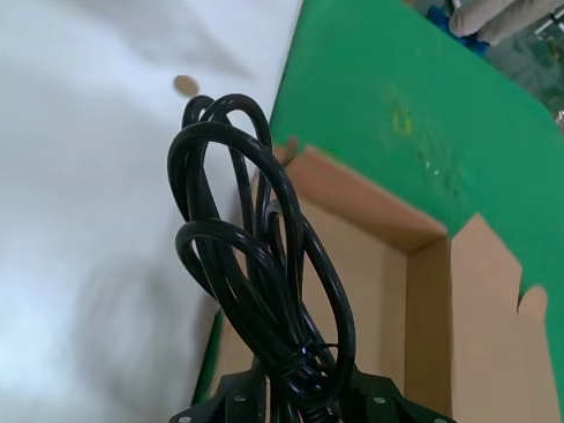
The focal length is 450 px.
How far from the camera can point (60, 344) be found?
0.922 ft

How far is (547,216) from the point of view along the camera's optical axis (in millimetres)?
687

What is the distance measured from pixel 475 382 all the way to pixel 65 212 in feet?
1.177

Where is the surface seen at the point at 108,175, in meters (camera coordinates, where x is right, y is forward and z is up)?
(-0.135, 0.348, 0.028)

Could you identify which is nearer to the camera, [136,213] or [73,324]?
[73,324]

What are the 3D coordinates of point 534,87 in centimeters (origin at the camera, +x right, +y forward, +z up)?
(188.1, 337.1, 92.9)

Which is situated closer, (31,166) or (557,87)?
(31,166)

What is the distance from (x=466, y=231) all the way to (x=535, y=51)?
4006mm

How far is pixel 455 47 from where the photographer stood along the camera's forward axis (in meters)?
0.793

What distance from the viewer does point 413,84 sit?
2.156 feet

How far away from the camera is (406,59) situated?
2.235 feet

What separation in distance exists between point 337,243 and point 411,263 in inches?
3.61

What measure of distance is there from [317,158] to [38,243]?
22.6 centimetres

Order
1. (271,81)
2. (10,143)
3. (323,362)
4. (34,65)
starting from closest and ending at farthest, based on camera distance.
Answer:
1. (323,362)
2. (10,143)
3. (34,65)
4. (271,81)

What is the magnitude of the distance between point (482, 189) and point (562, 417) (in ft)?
0.945

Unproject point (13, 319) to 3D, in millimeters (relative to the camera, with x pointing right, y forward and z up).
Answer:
(-166, 273, -67)

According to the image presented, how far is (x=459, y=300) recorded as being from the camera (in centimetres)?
41.7

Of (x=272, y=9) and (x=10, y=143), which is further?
(x=272, y=9)

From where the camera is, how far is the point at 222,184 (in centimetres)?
40.1

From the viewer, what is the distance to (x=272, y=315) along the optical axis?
0.138 metres

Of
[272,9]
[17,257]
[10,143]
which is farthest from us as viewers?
[272,9]

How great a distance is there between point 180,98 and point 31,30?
133mm

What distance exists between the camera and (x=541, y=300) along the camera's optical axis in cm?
56.5
